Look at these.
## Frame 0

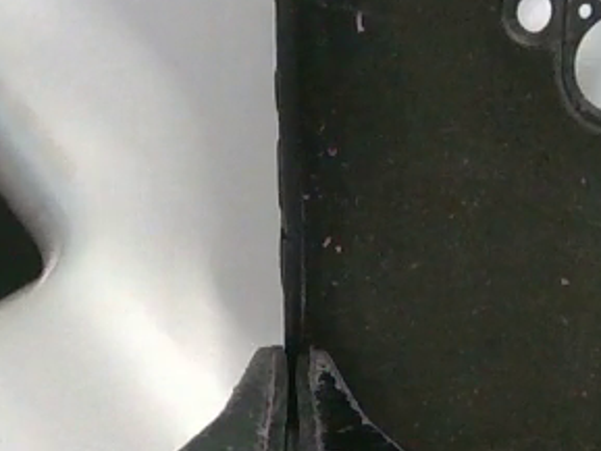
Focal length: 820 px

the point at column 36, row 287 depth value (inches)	8
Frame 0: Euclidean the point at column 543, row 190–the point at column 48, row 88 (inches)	4
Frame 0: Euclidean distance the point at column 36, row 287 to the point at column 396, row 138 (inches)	4
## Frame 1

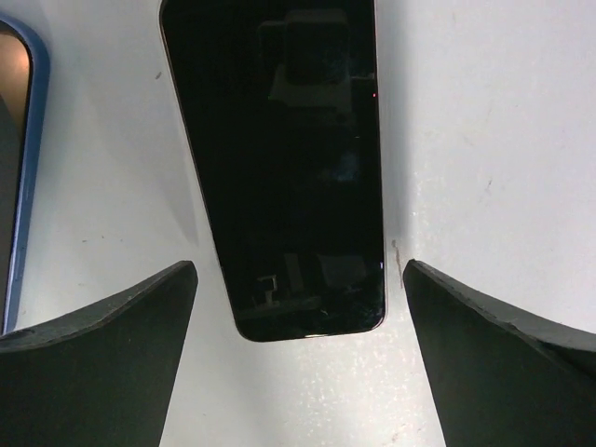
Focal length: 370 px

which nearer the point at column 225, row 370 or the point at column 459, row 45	point at column 459, row 45
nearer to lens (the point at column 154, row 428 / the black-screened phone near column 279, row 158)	point at column 154, row 428
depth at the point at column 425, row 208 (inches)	6
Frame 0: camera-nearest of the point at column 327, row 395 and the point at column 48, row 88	point at column 327, row 395
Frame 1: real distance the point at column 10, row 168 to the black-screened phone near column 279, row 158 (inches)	4
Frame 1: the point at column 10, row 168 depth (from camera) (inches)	5
